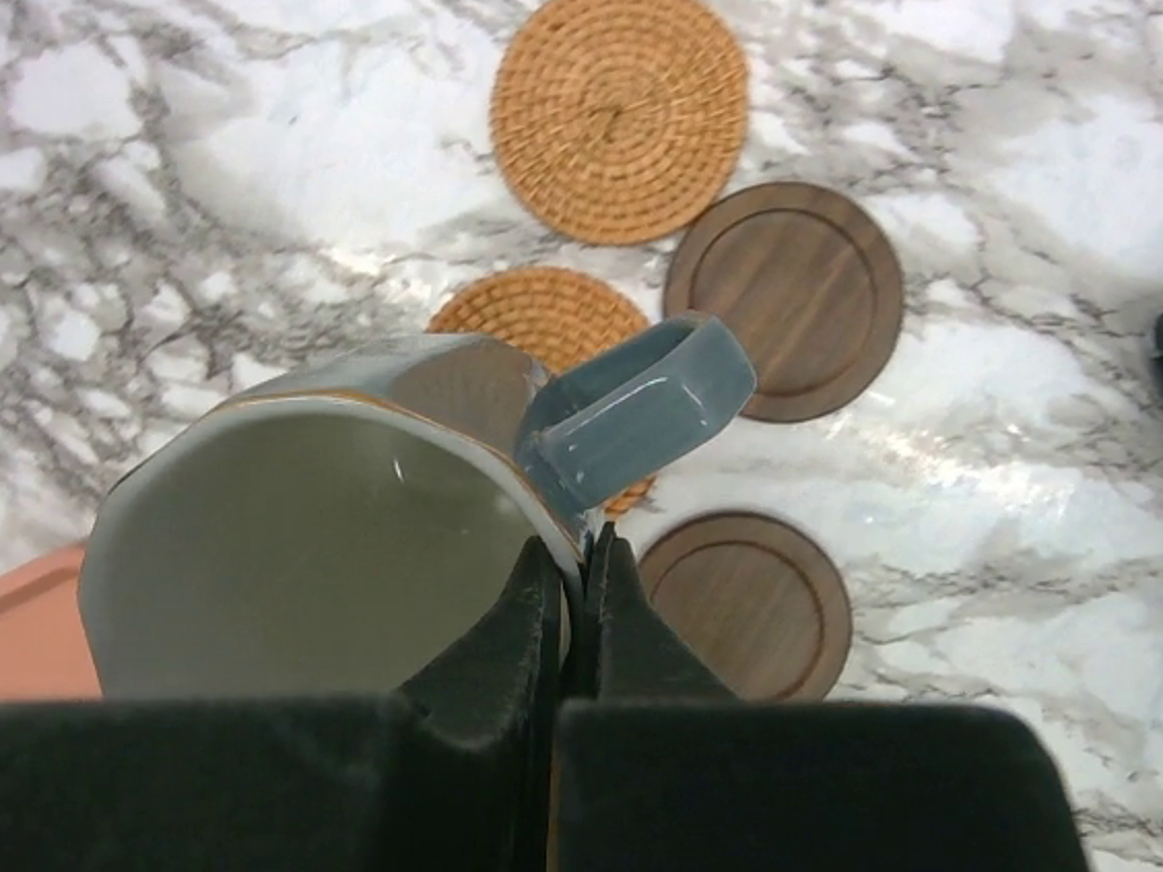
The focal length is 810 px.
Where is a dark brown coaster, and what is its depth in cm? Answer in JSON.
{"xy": [788, 262], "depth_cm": 30.5}
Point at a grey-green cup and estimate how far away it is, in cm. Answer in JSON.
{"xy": [339, 520], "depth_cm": 17.5}
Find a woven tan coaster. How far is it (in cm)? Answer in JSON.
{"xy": [619, 91], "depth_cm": 30.5}
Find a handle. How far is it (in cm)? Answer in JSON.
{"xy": [638, 407], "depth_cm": 12.6}
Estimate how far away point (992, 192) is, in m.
0.300
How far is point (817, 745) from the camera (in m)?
0.033
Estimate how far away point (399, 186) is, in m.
0.321
